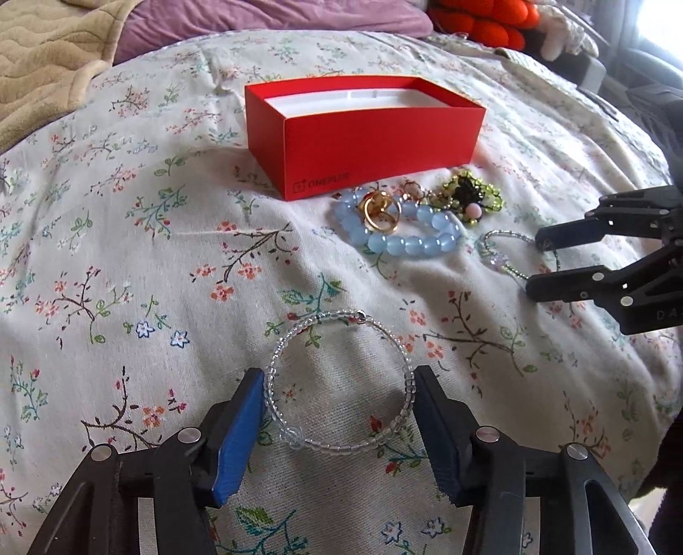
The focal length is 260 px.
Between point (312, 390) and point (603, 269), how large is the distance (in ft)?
0.539

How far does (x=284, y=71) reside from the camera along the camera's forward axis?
1.138 ft

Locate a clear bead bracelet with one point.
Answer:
(362,317)

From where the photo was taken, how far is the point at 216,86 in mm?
315

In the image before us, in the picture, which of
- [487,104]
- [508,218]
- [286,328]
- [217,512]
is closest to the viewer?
[217,512]

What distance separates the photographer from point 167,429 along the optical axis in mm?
104

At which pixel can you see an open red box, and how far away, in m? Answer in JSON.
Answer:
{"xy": [372, 132], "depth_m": 0.187}

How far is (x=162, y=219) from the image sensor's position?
17.2 centimetres

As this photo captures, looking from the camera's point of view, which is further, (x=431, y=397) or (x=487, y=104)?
(x=487, y=104)

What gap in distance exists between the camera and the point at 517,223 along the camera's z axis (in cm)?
21.7

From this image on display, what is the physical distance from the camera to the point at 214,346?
5.11 inches

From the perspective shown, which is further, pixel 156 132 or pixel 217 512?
pixel 156 132

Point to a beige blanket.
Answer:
(39,60)

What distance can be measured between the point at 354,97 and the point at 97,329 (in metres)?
0.264

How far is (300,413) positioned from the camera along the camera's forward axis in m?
0.114

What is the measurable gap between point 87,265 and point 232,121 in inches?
7.50

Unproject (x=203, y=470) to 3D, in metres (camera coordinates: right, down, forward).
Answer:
(-0.035, 0.047, 0.064)

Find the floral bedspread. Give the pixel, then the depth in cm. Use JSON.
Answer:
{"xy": [127, 264], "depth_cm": 15.0}

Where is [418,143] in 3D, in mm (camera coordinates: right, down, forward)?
(58, -108, 213)

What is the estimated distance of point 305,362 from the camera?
0.129 metres

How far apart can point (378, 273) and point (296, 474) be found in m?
0.111
